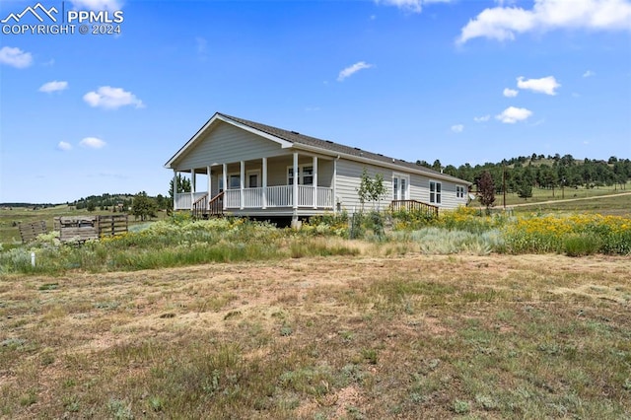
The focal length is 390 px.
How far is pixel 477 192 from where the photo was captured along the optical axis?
113 feet

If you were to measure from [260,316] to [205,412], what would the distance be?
6.60 feet

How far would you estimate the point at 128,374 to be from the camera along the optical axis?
3.08 metres

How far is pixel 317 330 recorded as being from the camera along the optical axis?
13.1ft

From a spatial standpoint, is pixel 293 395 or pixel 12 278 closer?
pixel 293 395

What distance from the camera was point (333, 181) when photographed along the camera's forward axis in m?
17.7

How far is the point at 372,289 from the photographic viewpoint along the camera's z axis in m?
5.63

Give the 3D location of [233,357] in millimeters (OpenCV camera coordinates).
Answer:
(-699, 1252, 3314)

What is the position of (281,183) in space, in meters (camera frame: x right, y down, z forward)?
(-1.74, -1.34, 19.94)

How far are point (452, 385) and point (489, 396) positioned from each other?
0.26 metres

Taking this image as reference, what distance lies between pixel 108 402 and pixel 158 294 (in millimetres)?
3287

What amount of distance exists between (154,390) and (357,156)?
16.5 metres

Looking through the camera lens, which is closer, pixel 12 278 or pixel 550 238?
pixel 12 278

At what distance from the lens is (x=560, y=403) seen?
2.55m

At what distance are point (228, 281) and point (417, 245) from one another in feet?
17.8

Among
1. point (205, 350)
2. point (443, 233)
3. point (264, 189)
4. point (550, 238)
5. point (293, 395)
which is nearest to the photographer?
point (293, 395)

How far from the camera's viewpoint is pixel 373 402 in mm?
2619

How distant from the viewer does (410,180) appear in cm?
2323

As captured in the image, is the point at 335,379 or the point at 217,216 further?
the point at 217,216

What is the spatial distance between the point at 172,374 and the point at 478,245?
8268mm

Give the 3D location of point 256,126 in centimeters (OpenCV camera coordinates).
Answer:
(-269, -381, 1786)

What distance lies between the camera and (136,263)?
8.49 metres

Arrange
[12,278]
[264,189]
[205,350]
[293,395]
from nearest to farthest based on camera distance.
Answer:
[293,395] < [205,350] < [12,278] < [264,189]
